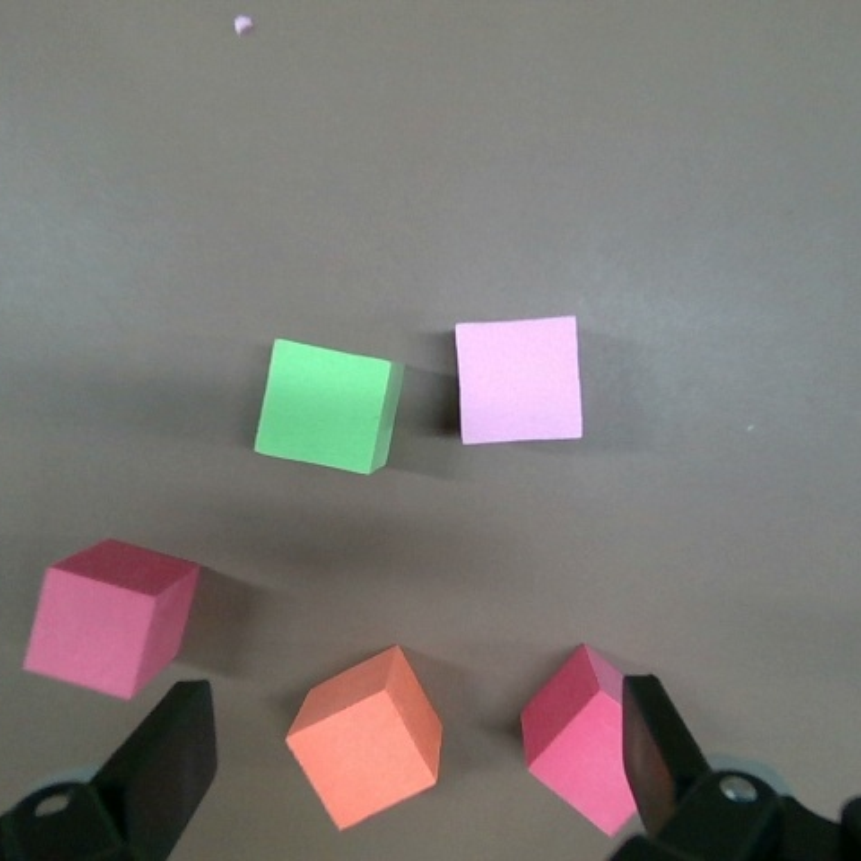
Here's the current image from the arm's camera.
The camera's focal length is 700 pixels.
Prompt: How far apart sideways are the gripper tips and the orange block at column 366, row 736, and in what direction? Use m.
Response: Left by 0.039 m

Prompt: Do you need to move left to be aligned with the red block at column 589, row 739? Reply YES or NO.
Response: NO

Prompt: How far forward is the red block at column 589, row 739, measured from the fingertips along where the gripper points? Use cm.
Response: 17.8 cm

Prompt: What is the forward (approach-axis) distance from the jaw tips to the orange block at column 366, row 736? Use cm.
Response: 18.8 cm

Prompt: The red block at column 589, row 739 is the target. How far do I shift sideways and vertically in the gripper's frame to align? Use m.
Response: Right by 0.076 m / down by 0.119 m

